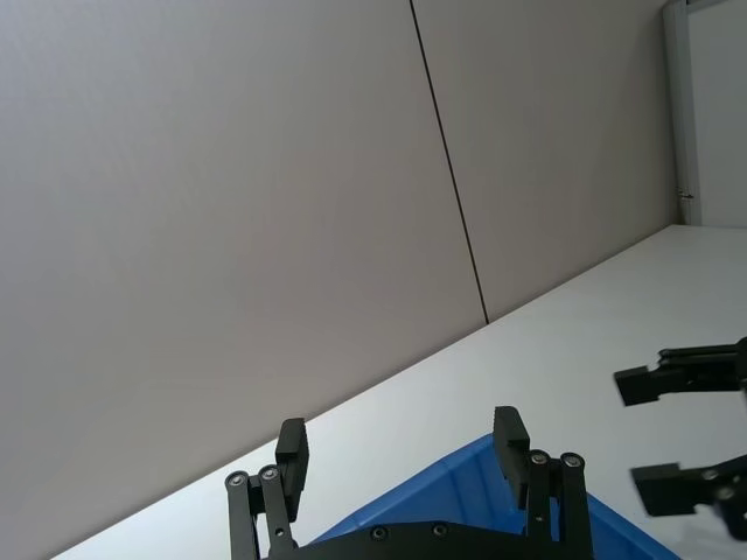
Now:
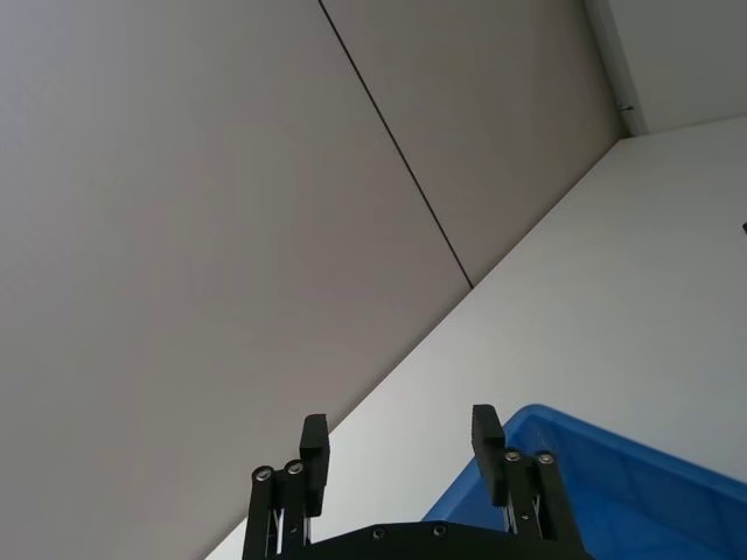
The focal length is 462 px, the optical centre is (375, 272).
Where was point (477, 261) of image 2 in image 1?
[500, 300]
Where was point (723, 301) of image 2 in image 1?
[720, 397]
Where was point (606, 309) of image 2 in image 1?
[606, 375]
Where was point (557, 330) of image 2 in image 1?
[554, 382]
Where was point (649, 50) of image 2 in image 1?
[722, 146]
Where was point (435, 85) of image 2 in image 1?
[503, 127]
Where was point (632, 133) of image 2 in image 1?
[685, 221]
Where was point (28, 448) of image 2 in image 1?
[59, 344]
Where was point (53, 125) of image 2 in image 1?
[160, 78]
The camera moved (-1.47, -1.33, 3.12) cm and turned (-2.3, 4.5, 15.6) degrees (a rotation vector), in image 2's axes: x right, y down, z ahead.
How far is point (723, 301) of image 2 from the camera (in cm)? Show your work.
In image 1: (720, 397)
Lens distortion: small
Without the rotation = (720, 397) rotated by (2.3, -4.5, -15.6) degrees = (682, 285)
Parallax in x = 682 - 723 = -41 px
Pixels from centre = 682 - 375 = 307 px
Depth = (focal length * move right - pixels from centre * move ahead) / parallax = (462 * (-1.47) - 307 * 3.12) / (-41) = (-679.14 - 957.84) / (-41) = -1636.98 / (-41) = 39.9 cm
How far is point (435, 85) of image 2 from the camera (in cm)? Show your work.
In image 1: (503, 127)
Lens distortion: small
Without the rotation = (503, 127) rotated by (2.3, -4.5, -15.6) degrees = (421, 85)
Parallax in x = 421 - 435 = -14 px
Pixels from centre = 421 - 375 = 46 px
Depth = (focal length * move right - pixels from centre * move ahead) / parallax = (462 * (-1.47) - 46 * 3.12) / (-14) = (-679.14 - 143.52) / (-14) = -822.66 / (-14) = 58.8 cm
